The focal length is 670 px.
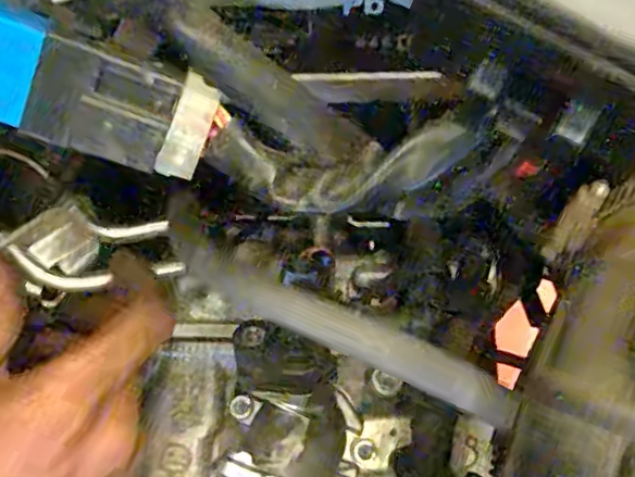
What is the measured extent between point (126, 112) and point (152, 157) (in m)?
0.012

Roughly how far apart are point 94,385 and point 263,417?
9.2cm

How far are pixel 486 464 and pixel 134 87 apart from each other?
0.204 m

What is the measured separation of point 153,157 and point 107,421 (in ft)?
0.355

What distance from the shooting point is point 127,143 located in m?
0.155

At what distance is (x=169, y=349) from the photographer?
0.994ft

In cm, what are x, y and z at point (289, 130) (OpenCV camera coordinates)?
(-0.7, -2.6, 16.3)

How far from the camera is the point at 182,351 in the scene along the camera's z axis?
11.94 inches

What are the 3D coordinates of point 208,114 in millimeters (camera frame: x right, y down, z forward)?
(-25, -29, 158)

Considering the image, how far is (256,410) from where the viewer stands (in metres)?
0.292

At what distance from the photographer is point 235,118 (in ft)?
0.527

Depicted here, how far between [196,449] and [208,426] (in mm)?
11

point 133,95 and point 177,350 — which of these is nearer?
point 133,95

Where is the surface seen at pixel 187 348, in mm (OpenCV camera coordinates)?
(-57, 49, 303)

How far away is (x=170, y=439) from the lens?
0.980ft

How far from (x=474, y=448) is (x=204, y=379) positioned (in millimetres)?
119

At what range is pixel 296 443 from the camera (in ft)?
0.859

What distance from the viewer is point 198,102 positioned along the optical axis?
6.13 inches

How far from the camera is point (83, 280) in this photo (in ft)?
0.900

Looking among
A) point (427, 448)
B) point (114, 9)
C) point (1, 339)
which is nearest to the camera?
point (114, 9)

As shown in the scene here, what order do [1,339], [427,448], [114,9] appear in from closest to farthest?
1. [114,9]
2. [1,339]
3. [427,448]

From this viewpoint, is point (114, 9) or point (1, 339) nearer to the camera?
point (114, 9)

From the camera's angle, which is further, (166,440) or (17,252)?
(166,440)
